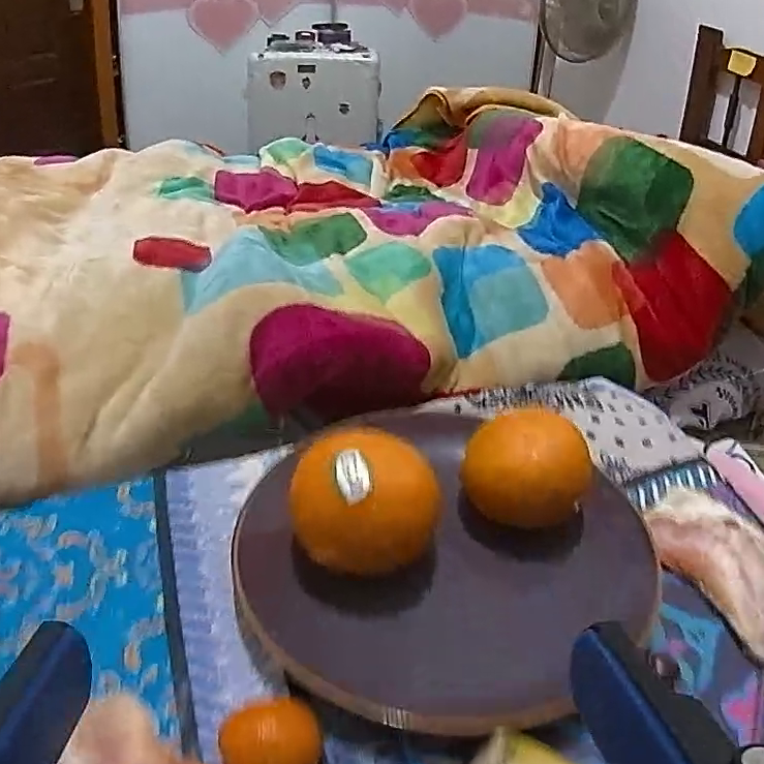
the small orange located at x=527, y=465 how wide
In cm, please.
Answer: 6.0cm
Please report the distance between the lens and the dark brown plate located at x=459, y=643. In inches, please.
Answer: 10.1in
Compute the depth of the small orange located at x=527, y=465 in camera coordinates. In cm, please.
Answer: 28.3cm
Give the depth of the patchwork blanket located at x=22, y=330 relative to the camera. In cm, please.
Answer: 51.1cm
